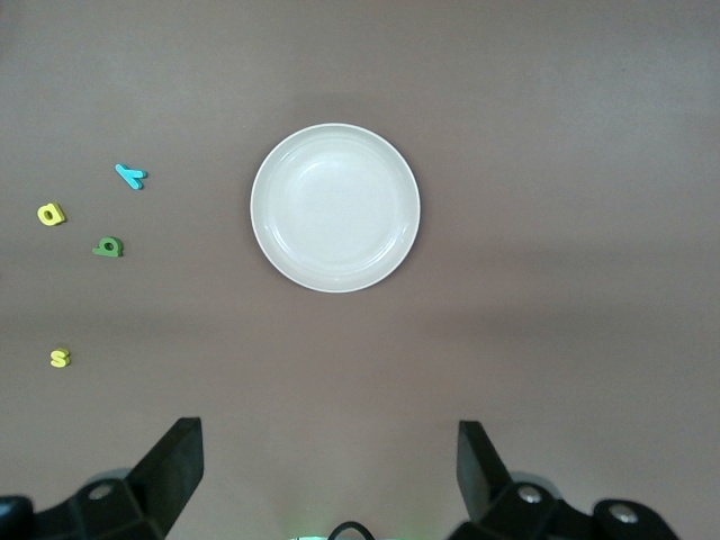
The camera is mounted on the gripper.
the beige plate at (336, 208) distance from viewpoint: 52.6 cm
